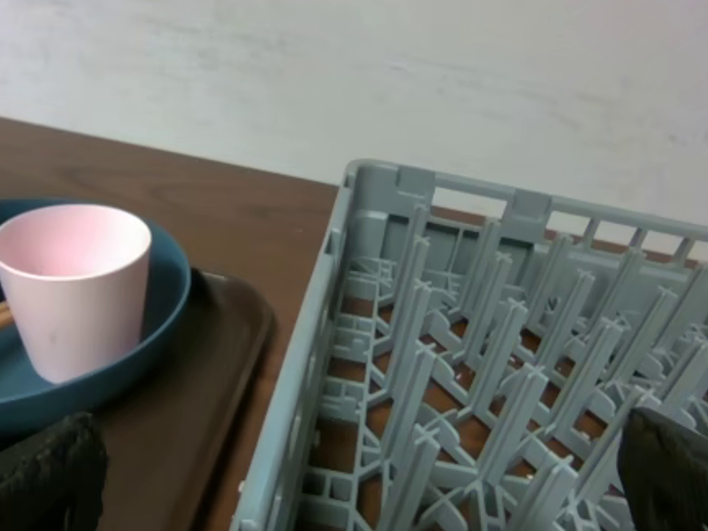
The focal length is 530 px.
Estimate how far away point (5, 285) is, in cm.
25.1
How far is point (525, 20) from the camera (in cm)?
50.7
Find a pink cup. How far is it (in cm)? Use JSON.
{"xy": [69, 249], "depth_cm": 30.3}
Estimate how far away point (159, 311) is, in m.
0.33
